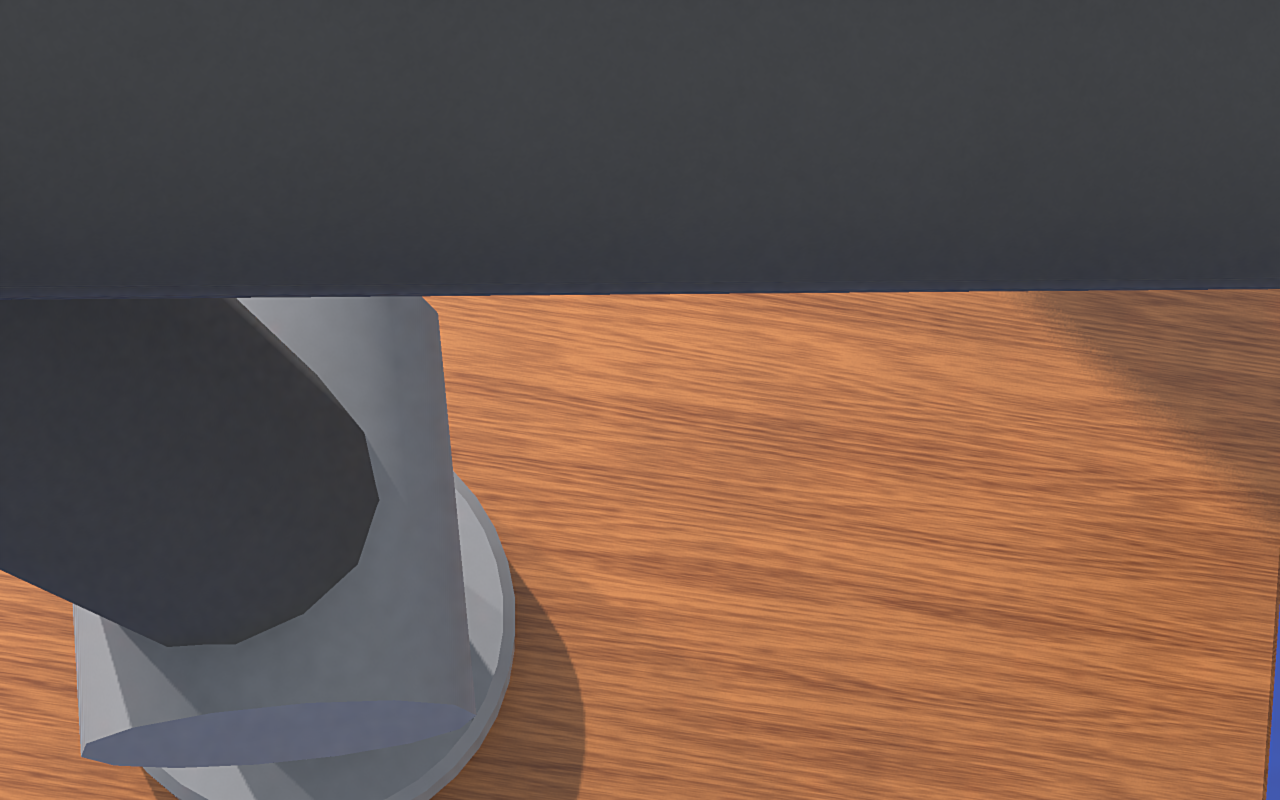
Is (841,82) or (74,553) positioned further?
(74,553)

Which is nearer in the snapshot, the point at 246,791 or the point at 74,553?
the point at 74,553

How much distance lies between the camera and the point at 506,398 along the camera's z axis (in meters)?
0.904

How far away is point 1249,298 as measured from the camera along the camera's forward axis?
0.928 m

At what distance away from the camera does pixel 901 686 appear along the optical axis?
0.884 m

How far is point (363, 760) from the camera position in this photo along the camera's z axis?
83.3 centimetres

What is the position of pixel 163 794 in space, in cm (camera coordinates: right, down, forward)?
(-16.1, 13.3, 86.2)

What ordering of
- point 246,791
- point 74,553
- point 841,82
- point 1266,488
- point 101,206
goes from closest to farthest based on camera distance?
point 101,206 < point 841,82 < point 74,553 < point 246,791 < point 1266,488

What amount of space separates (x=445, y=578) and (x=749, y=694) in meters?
0.215

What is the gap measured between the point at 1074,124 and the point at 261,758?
0.415 m

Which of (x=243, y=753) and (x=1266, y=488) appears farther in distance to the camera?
(x=1266, y=488)

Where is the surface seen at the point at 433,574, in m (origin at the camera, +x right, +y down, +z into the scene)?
(-0.056, 0.047, 0.687)

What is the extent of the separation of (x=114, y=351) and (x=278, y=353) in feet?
0.383

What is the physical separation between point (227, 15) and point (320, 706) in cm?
34.0

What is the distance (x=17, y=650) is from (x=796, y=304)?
298 millimetres

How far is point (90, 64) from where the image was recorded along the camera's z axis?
341mm

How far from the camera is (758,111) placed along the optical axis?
37.4 cm

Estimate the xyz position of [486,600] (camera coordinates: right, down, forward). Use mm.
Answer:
(-51, 67, 849)

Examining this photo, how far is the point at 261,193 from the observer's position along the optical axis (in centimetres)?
35.8

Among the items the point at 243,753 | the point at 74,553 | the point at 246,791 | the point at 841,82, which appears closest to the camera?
the point at 841,82

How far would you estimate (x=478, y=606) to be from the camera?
2.783ft

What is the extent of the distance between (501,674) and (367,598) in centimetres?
18.5

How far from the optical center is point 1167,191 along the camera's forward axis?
0.406 meters
